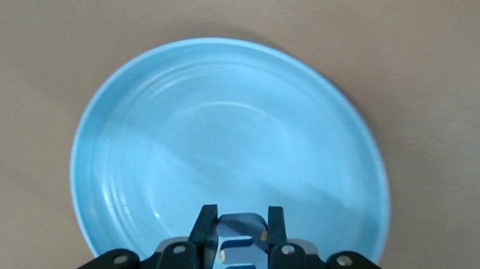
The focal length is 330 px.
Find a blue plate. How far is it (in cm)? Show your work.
Location: (222, 121)
Edge pixels: (73, 147), (377, 150)
Apparent span = √((377 − 73)² + (150 − 147)²) = 304 px
Physical span ≈ 18.3 cm
Distance from the camera = focal length × physical span ÷ apparent span = 330 × 18.3 ÷ 304 = 19.9 cm
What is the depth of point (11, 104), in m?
0.24
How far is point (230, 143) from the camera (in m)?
0.21
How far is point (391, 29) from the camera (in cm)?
18.5
